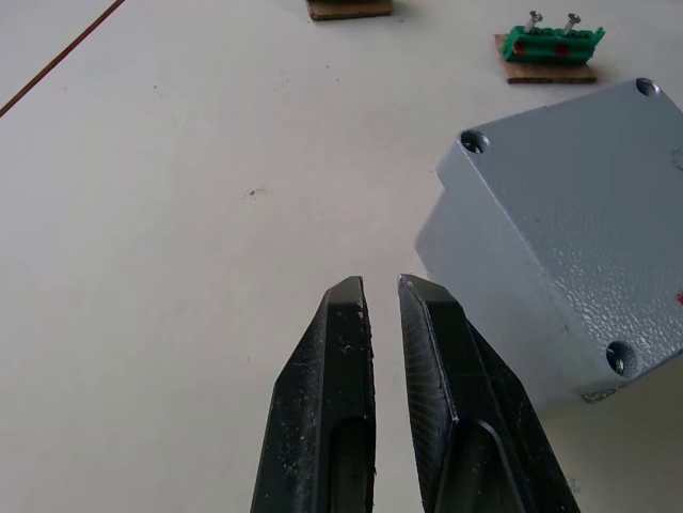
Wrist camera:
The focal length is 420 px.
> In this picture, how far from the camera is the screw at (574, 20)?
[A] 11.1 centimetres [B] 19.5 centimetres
B
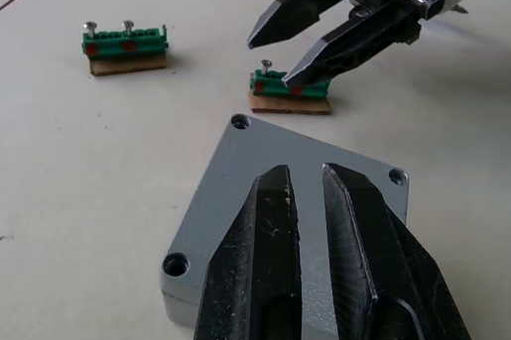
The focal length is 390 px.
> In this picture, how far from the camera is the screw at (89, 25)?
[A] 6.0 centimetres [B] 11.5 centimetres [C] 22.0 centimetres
C
